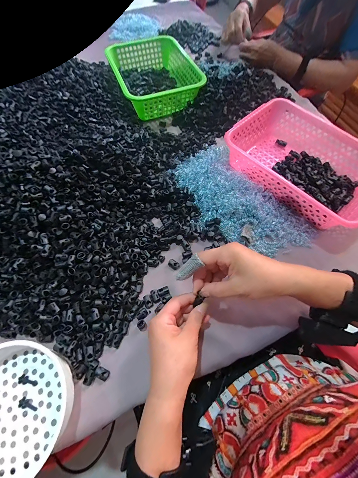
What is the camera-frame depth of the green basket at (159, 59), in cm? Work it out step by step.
Edge pixels: (135, 40), (170, 115)
Actual size parallel to the image plane: about 24.9 cm
Size in the image = sqrt((170 - 135)^2 + (115 - 40)^2) = 83 px
Focal length: about 200 px
Distance from the camera = focal length * actual size / size in the image = 200 * 24.9 / 83 = 60.0 cm
